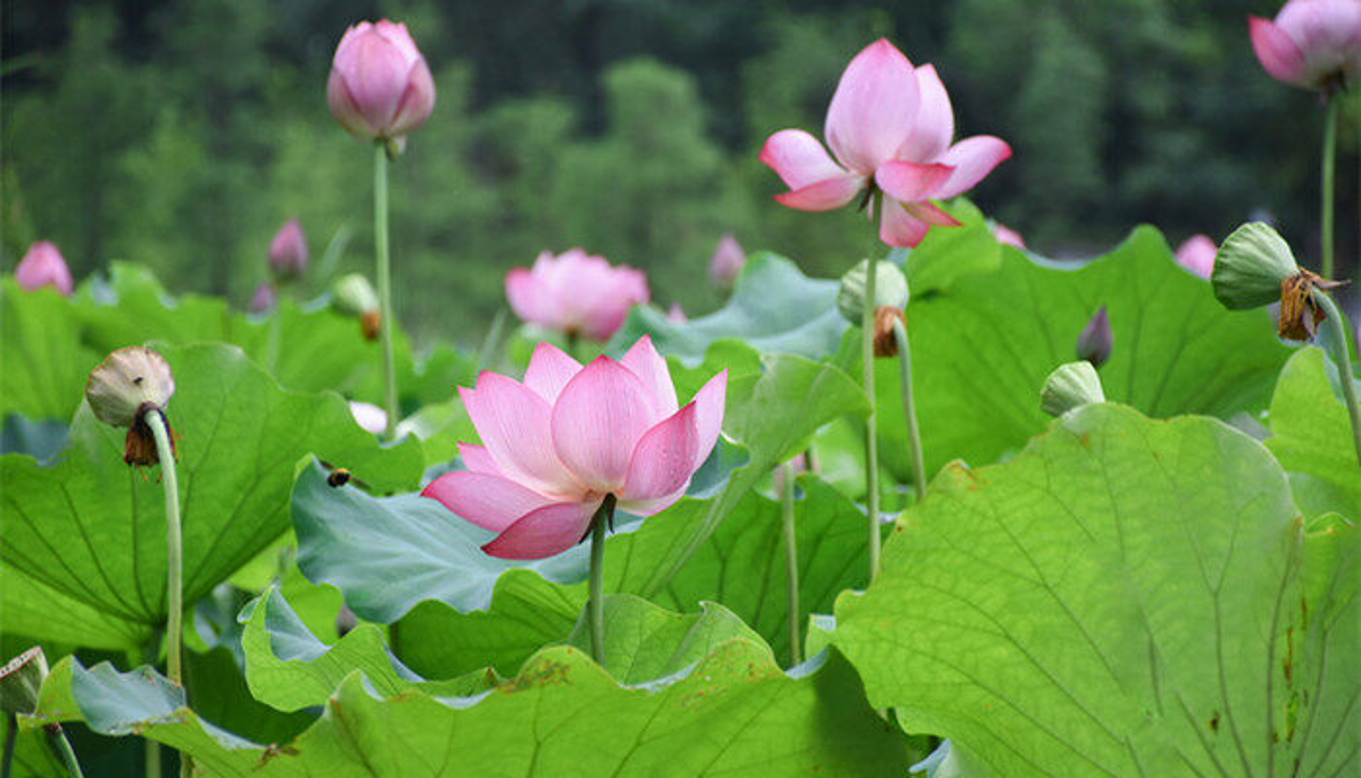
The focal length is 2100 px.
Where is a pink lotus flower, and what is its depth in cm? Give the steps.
Pixel: (578, 446)
Endpoints: (430, 496), (726, 391)
Size in pixels = sqrt((726 - 430)^2 + (496 - 391)^2) = 314 px
Real size ≈ 19.3 cm
Depth = focal length * real size / size in pixels = 2100 * 19.3 / 314 = 129.1 cm
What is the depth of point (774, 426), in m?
1.48
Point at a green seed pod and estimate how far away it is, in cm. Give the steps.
Pixel: (1253, 267)
Endpoints: (1225, 306), (1276, 232)
Size in pixels = sqrt((1276 - 1225)^2 + (306 - 232)^2) = 90 px
Real size ≈ 5.9 cm
Depth = focal length * real size / size in pixels = 2100 * 5.9 / 90 = 137.7 cm
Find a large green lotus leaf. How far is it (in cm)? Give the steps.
Pixel: (1041, 333)
Endpoints: (854, 372), (1270, 321)
Size in pixels = sqrt((1270 - 854)^2 + (372 - 321)^2) = 419 px
Real size ≈ 40.7 cm
Depth = focal length * real size / size in pixels = 2100 * 40.7 / 419 = 204.0 cm
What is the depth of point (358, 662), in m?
1.33
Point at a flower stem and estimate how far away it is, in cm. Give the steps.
Pixel: (872, 415)
Endpoints: (868, 263), (872, 582)
Size in pixels = sqrt((872 - 868)^2 + (582 - 263)^2) = 319 px
Real size ≈ 23.1 cm
Depth = focal length * real size / size in pixels = 2100 * 23.1 / 319 = 152.1 cm
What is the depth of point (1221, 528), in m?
1.24
